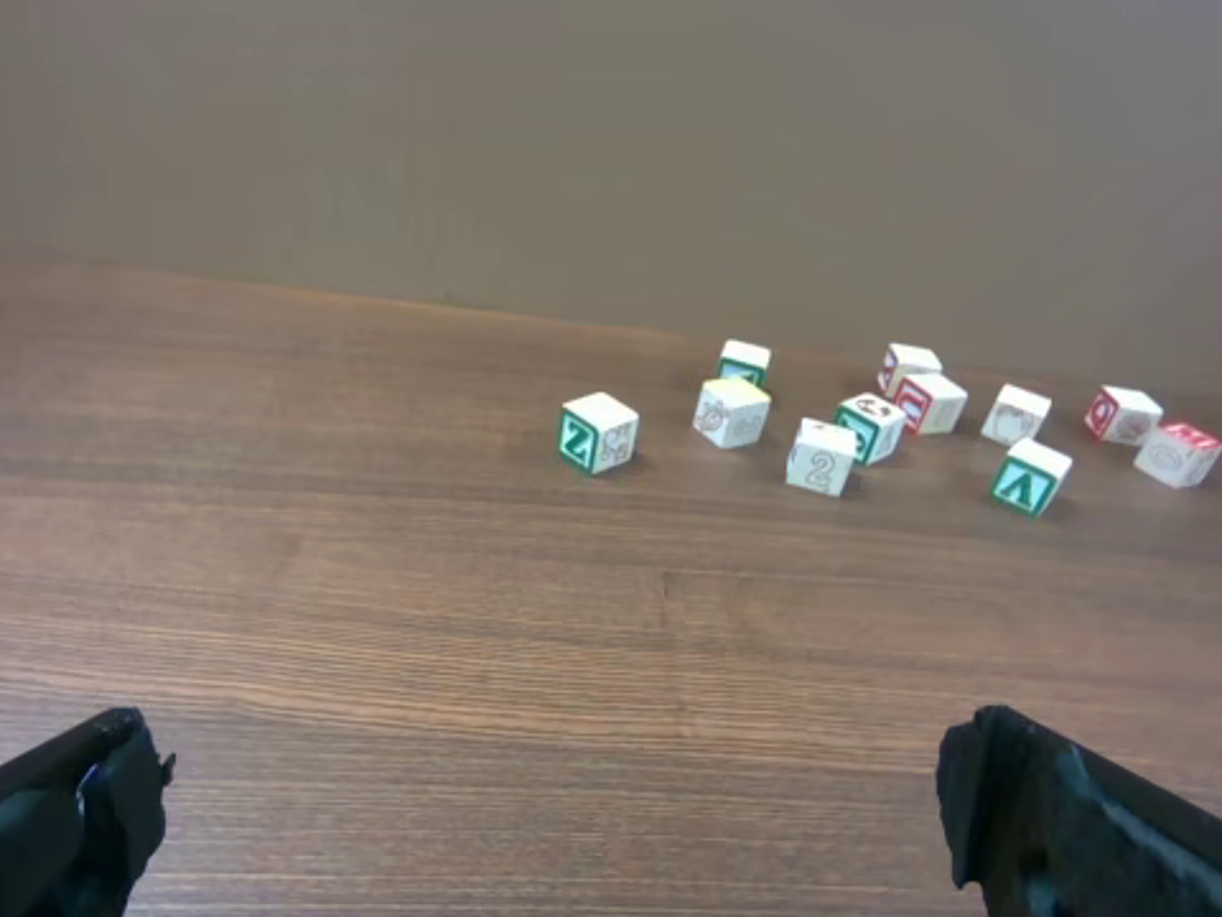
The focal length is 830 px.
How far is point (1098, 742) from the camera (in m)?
0.328
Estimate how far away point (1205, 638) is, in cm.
39.4
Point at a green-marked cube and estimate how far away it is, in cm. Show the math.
Pixel: (1034, 467)
Endpoints: (1015, 505), (1045, 446)
Size in pixels = √((1045 − 1015)² + (505 − 446)²) = 66 px
Actual size ≈ 3.8 cm
Distance = focal length × actual size / size in pixels = 830 × 3.8 / 66 = 47.8 cm
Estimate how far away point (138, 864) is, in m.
0.091
